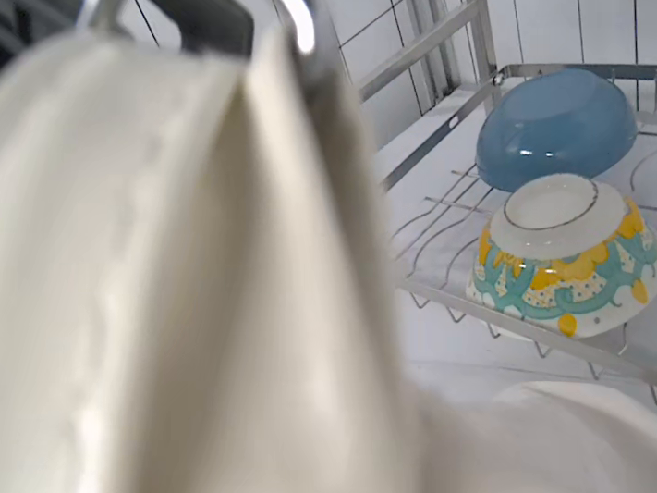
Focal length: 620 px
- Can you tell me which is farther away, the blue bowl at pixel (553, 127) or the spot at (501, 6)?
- The spot at (501, 6).
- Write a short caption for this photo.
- Upside-down bowls on a rack beside pale fabric
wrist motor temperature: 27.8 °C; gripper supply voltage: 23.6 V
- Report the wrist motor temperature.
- 27.8 °C
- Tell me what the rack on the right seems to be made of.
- It seems to be made of metal.
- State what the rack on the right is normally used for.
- It is normally used for holding and drying dishes.
